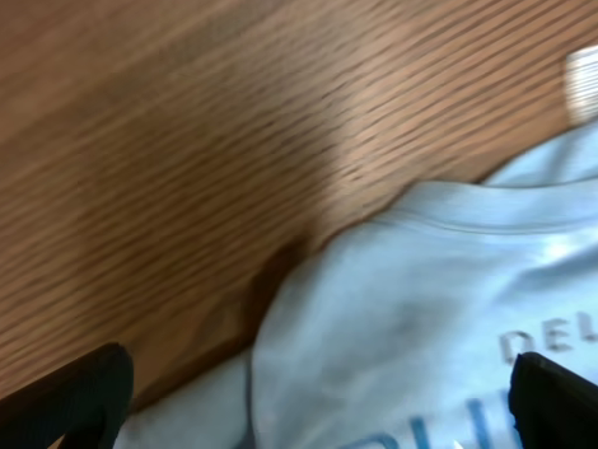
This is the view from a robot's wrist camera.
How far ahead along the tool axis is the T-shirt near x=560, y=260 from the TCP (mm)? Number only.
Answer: 75
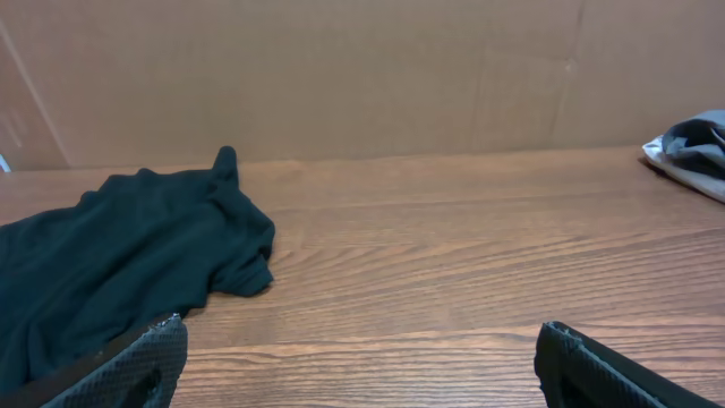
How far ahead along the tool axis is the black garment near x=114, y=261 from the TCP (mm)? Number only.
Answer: 206
